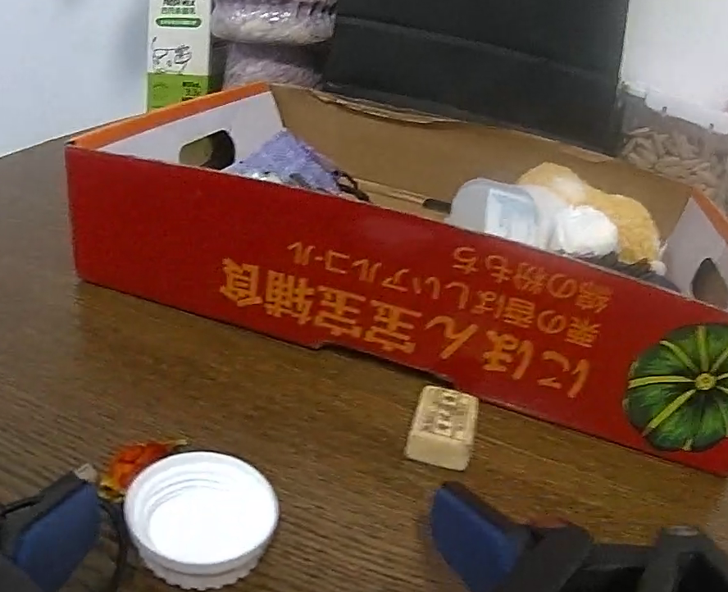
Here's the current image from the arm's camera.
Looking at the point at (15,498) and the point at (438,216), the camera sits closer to the point at (15,498).
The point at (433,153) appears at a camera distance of 437 mm.
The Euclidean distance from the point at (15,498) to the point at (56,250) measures 190 mm.
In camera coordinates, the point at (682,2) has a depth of 493 mm.
